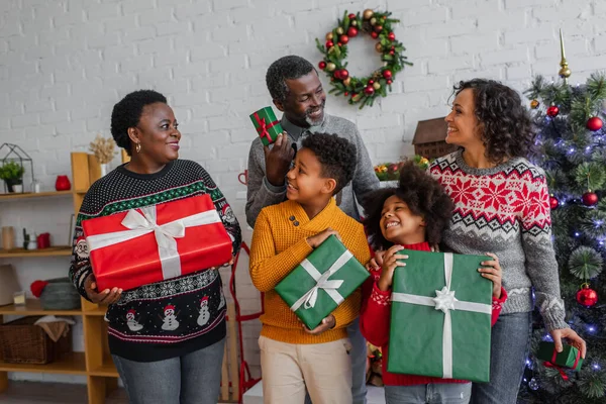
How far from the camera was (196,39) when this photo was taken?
3.28m

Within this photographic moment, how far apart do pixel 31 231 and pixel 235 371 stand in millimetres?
1814

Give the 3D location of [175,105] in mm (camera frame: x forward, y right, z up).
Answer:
(3355, -821, 620)

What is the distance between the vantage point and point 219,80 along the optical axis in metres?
3.25

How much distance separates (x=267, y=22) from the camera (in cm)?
313

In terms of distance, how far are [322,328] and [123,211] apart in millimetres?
657

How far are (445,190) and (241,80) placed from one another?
2.00 m

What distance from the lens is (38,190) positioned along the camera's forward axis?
352 cm

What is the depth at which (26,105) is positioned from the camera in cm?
366

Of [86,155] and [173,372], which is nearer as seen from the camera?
[173,372]

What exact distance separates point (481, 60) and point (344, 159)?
1.59 m

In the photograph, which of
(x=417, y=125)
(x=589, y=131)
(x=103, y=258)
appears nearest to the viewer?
(x=103, y=258)

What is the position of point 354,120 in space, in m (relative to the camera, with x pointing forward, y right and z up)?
(3.04, 0.30, 0.47)

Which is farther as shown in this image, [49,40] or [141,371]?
[49,40]

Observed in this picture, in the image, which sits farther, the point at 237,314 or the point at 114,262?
the point at 237,314

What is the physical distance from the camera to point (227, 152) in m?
3.27

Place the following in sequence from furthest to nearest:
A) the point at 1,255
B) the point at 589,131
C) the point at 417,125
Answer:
1. the point at 1,255
2. the point at 417,125
3. the point at 589,131

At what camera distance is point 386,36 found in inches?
113

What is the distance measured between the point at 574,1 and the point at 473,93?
158 cm

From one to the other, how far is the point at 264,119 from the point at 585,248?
132cm

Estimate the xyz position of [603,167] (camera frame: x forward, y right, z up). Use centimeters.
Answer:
(197, 113, 13)

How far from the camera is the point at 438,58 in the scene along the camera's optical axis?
285 centimetres

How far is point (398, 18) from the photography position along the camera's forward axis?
2904mm
